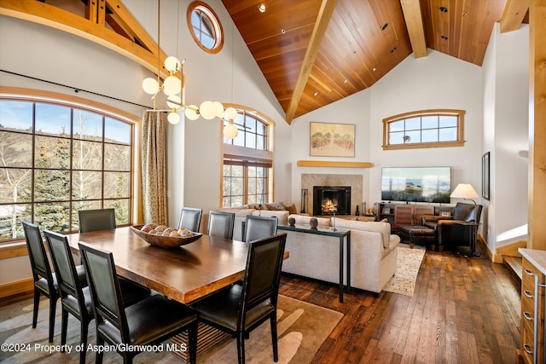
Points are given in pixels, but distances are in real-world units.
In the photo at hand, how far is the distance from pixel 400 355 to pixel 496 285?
2.46 m

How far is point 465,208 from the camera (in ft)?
18.6

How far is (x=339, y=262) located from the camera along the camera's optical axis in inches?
124

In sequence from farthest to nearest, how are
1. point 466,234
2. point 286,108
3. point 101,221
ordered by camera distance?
point 286,108
point 466,234
point 101,221

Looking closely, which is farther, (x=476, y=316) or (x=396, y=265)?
(x=396, y=265)

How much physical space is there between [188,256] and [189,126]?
2.92 meters

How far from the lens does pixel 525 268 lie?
74.0 inches

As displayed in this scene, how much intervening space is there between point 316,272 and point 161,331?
233 centimetres

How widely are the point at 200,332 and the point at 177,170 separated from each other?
118 inches

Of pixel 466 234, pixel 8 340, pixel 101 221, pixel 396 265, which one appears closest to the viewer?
pixel 8 340

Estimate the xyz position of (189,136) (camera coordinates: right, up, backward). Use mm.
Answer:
(-1435, 780, -4539)

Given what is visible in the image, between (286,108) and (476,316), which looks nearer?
(476,316)

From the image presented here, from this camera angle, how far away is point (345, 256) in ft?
11.2

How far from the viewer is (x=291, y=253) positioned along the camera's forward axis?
379cm

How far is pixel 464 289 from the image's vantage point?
3436 millimetres

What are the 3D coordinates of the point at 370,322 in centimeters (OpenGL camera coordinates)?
(97, -140, -262)

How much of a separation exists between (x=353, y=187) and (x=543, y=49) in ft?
19.8

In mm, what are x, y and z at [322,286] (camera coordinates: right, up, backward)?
(651, -1393, -3492)

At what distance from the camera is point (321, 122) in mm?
7828

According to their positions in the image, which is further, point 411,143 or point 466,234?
point 411,143

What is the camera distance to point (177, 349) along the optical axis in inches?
83.1

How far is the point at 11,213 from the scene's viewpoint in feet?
10.4

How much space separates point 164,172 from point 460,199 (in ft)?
23.2
